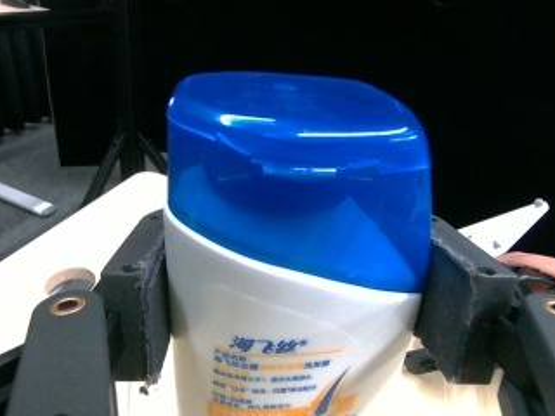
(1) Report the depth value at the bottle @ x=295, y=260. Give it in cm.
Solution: 6.6
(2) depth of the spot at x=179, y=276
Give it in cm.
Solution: 7.4
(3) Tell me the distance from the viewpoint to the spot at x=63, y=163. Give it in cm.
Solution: 147.5
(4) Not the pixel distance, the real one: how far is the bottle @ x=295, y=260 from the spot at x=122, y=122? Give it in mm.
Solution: 1408
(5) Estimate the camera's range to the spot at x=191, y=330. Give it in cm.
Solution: 7.6
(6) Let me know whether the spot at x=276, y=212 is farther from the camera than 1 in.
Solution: Yes.
